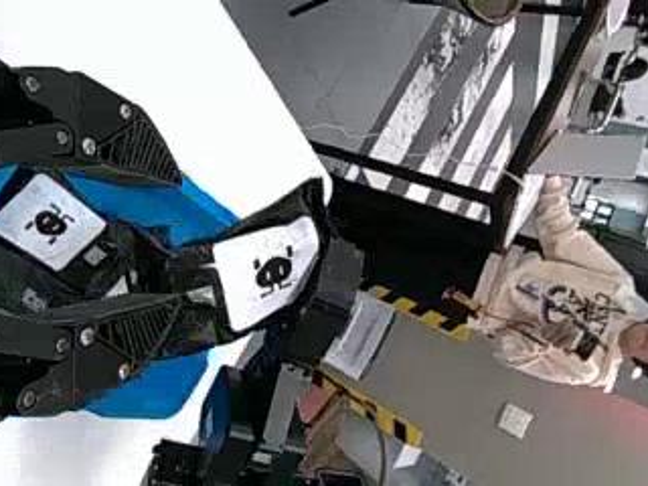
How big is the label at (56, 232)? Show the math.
True size ≈ 6.5 cm
Endpoints: (14, 198), (80, 251)
Apparent size = sqrt((80 - 14)^2 + (251 - 198)^2) = 85 px
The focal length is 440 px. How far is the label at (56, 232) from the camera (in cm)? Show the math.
Depth = focal length * true size / apparent size = 440 * 6.5 / 85 = 33.6 cm
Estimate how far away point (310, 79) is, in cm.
181.8
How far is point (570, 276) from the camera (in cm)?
145.9
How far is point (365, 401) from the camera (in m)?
2.328
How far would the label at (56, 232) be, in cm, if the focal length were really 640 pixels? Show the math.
Depth = focal length * true size / apparent size = 640 * 6.5 / 85 = 48.9 cm
